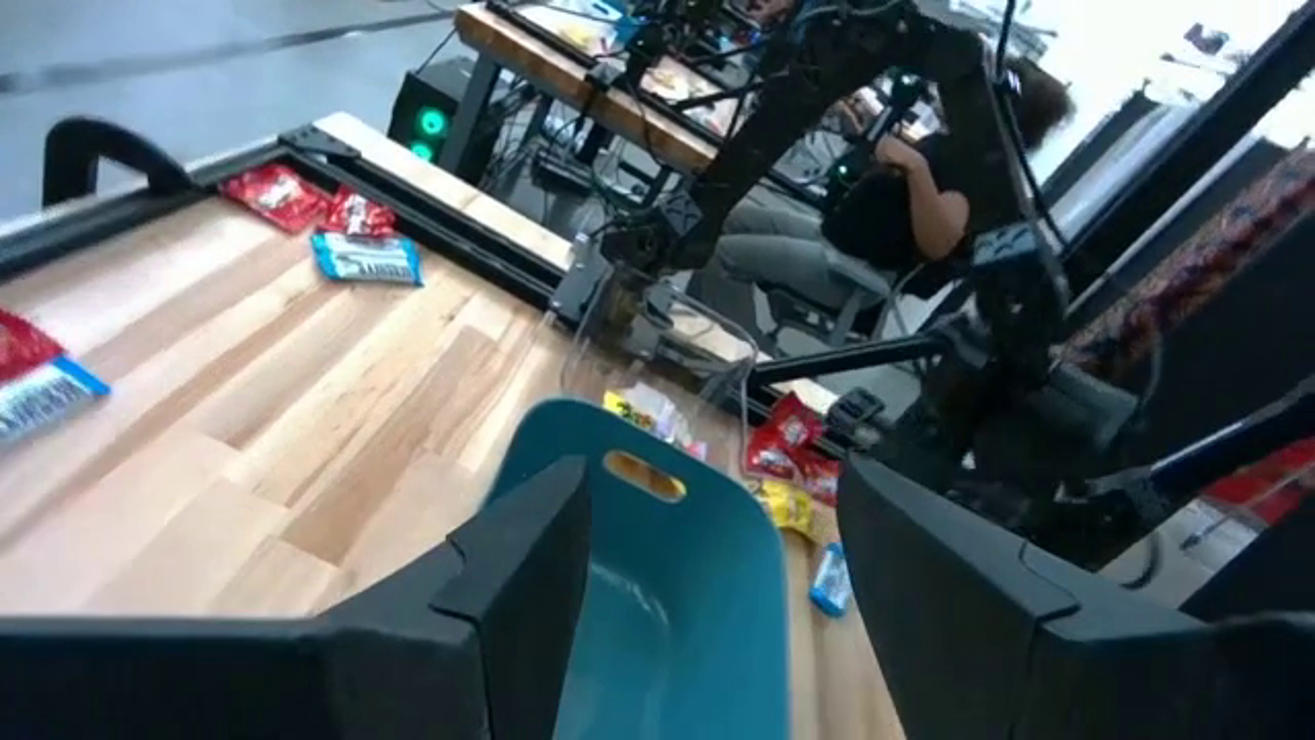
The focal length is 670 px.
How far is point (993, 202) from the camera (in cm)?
49.9
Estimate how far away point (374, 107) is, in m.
3.028
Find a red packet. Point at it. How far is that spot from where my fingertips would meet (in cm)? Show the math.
Where the fingertips would meet: pixel (723, 492), depth ≈ 11.0 cm
Red packet: pixel (268, 188), depth ≈ 62.6 cm
Ahead = object depth − fingertip depth = 62.6 − 11.0 = 51.6 cm
Right of the fingertips ≈ -38.3 cm
Down from the fingertips ≈ -19.7 cm
Total distance = √(ahead² + right² + down²) = √(51.6² + (-38.3)² + (-19.7)²) = 67.2 cm
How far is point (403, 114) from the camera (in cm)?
213.1
